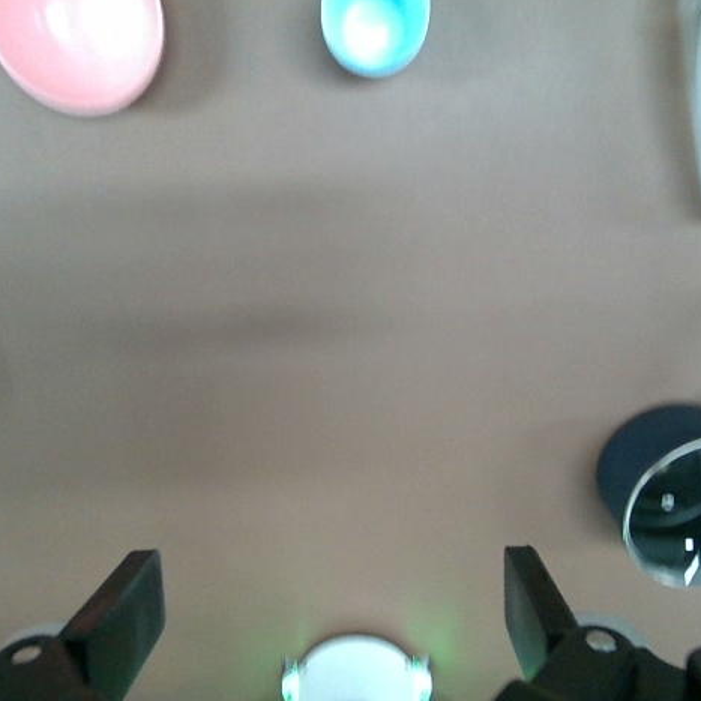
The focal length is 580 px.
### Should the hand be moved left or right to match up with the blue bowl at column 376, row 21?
right

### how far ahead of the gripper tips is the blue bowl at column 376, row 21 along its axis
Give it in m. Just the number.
0.345

